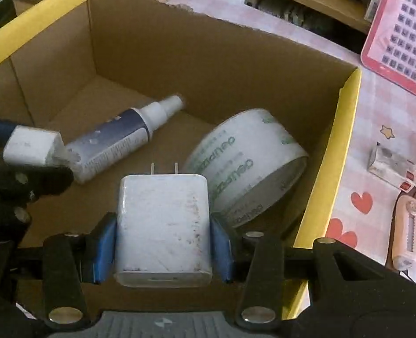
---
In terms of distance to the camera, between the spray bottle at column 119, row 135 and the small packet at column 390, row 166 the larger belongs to the small packet.
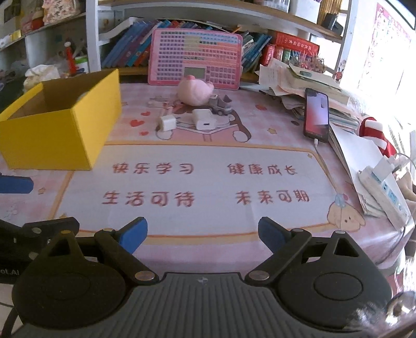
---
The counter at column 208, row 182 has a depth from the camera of 30 cm.
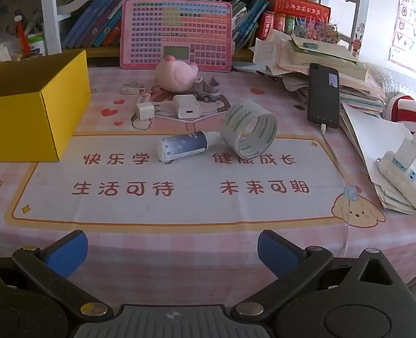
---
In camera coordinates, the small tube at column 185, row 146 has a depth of 38 cm.
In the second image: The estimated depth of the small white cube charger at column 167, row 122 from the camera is 38 cm.
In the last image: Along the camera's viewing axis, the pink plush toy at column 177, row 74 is 52 cm out.
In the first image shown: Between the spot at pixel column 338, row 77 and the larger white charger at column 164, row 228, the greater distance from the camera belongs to the spot at pixel column 338, row 77.
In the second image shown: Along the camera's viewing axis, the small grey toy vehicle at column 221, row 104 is 46 cm out.
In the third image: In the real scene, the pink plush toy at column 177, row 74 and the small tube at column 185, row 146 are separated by 22 cm, point to point.
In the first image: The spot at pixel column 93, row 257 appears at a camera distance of 9 cm.
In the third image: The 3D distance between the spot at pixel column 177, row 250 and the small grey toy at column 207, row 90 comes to 37 cm.
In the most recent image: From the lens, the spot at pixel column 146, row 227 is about 29 cm away.
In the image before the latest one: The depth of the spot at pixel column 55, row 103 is 39 cm.
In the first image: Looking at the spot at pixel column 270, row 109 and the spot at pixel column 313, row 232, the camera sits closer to the spot at pixel column 313, row 232.
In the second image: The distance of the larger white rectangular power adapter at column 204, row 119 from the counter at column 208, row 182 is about 16 cm.
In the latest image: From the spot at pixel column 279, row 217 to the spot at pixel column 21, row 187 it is 35 cm.
